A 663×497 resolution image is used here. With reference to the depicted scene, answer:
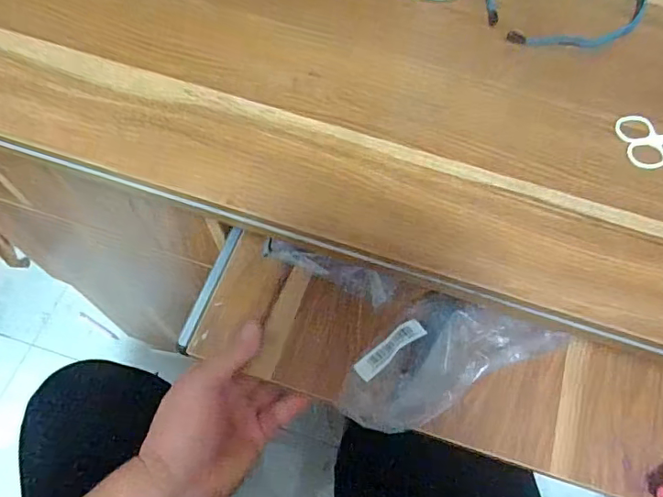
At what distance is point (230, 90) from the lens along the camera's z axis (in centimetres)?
36.0

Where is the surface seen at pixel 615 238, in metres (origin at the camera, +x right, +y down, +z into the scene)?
(0.174, -0.005, 0.306)

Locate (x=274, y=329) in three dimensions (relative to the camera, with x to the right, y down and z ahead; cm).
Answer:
(-4.1, 6.1, 38.0)

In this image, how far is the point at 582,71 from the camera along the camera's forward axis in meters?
0.37

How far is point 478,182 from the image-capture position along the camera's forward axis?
32.3 cm

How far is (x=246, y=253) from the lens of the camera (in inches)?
16.06

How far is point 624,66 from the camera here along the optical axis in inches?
14.62

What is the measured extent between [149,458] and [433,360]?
193 mm

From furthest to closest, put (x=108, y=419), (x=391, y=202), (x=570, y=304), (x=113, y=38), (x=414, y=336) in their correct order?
1. (x=108, y=419)
2. (x=113, y=38)
3. (x=414, y=336)
4. (x=391, y=202)
5. (x=570, y=304)

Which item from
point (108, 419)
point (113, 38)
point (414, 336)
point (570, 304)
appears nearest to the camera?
point (570, 304)

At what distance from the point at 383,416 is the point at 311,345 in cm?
7.8

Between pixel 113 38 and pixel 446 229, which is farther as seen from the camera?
pixel 113 38

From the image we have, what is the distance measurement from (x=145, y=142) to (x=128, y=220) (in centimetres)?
78.3

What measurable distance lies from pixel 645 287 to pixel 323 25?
28.7cm

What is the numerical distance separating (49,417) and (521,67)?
530mm

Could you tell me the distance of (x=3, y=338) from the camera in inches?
40.71

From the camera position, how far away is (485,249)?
0.30 metres

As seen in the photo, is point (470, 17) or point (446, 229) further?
point (470, 17)

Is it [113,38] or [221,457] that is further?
[113,38]

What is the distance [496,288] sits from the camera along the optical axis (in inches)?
11.44

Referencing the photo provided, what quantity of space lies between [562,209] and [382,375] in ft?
0.52

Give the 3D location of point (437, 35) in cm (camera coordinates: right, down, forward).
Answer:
(7.9, -15.6, 38.7)

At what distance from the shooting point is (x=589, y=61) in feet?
1.23
